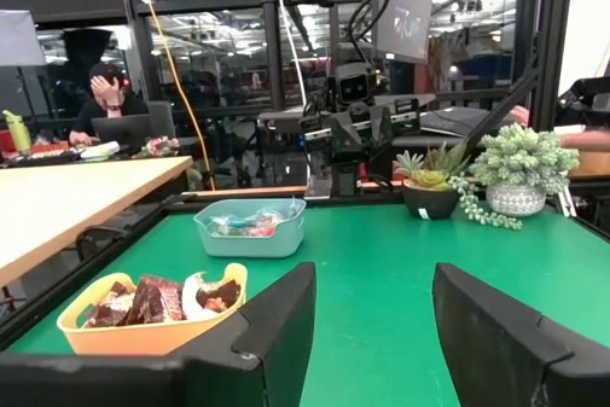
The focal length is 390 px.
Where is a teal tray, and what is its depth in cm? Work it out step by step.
Pixel: (273, 246)
Endpoints: (198, 228), (303, 228)
Span in pixels = 303 - 198 = 105 px
True span: about 14.8 cm
Depth = focal length * true span / span in pixels = 390 * 14.8 / 105 = 55.0 cm
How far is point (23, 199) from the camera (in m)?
0.901
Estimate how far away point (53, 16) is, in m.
3.052
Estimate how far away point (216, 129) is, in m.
3.416
